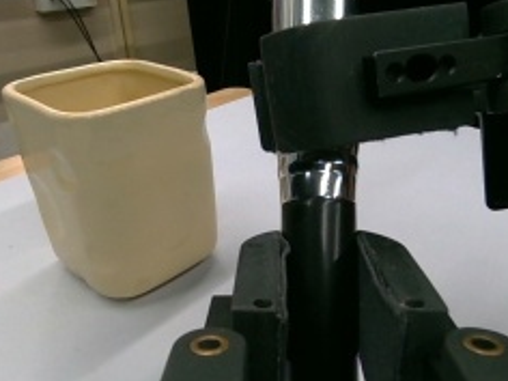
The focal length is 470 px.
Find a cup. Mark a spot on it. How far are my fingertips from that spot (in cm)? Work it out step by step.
Where the fingertips would meet: pixel (311, 276), depth ≈ 11.4 cm
Cup: pixel (110, 171), depth ≈ 21.3 cm
Ahead = object depth - fingertip depth = 21.3 - 11.4 = 9.9 cm
Right of the fingertips ≈ -8.3 cm
Down from the fingertips ≈ -4.2 cm
Distance = sqrt(ahead^2 + right^2 + down^2) = sqrt(9.9^2 + (-8.3)^2 + (-4.2)^2) = 13.6 cm
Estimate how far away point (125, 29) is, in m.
1.469
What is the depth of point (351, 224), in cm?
9.3
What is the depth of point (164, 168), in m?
0.232
